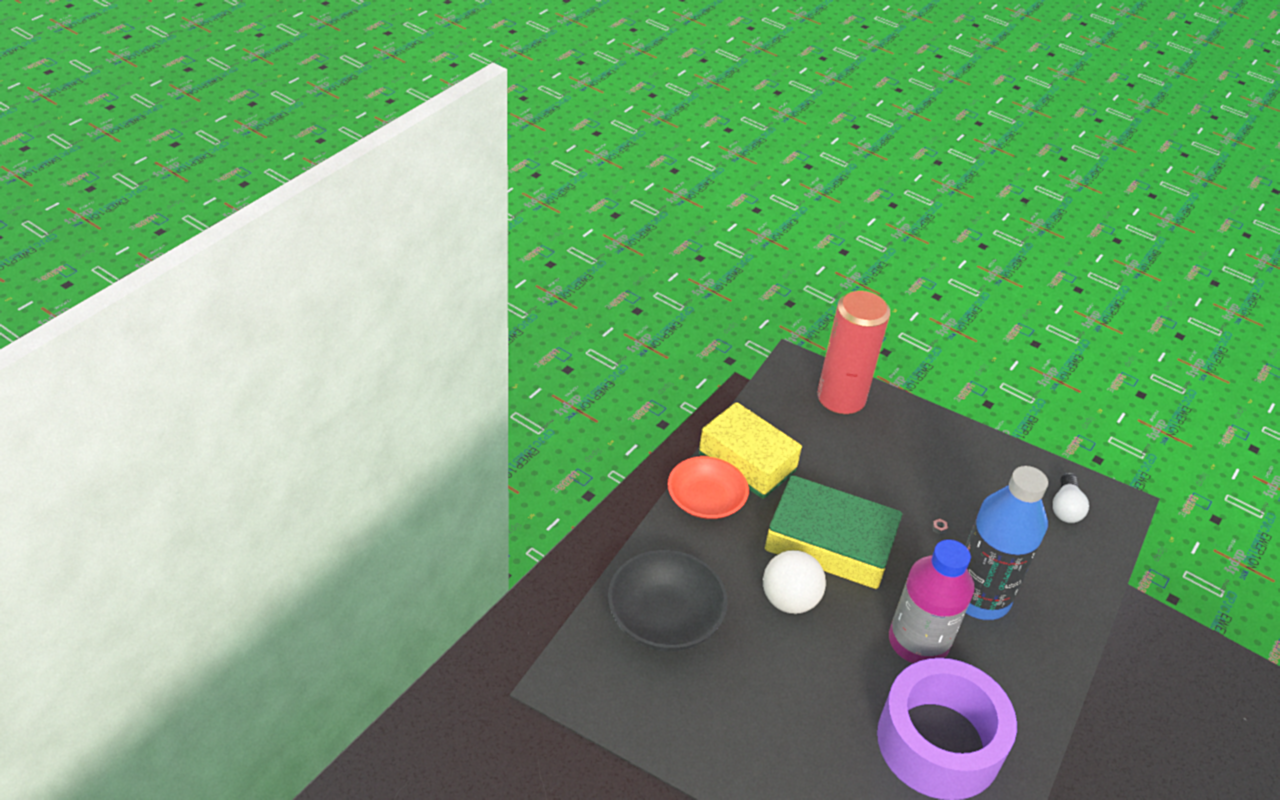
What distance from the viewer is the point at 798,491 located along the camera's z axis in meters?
1.25

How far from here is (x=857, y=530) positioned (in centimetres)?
121.8

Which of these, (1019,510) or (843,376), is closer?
(1019,510)

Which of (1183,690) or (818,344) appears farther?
(818,344)

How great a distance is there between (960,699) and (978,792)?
0.08 meters

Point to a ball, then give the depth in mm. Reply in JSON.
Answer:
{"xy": [794, 582], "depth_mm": 1152}

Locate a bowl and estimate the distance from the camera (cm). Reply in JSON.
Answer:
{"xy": [708, 487], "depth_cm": 128.6}

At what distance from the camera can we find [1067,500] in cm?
127.2

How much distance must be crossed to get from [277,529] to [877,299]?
0.70m

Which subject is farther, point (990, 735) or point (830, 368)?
point (830, 368)

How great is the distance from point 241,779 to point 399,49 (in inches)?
84.70

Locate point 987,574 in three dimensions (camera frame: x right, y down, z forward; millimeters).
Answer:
(313, 157, 1158)

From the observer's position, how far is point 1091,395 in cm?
254.9

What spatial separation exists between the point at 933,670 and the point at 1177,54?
9.811 feet

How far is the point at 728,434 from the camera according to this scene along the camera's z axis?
1.29 meters

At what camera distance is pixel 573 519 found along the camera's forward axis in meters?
2.23

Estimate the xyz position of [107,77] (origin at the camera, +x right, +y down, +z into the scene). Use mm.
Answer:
(-1283, -777, 3100)

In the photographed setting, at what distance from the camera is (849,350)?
1.31m

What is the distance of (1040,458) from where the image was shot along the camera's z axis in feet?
4.44
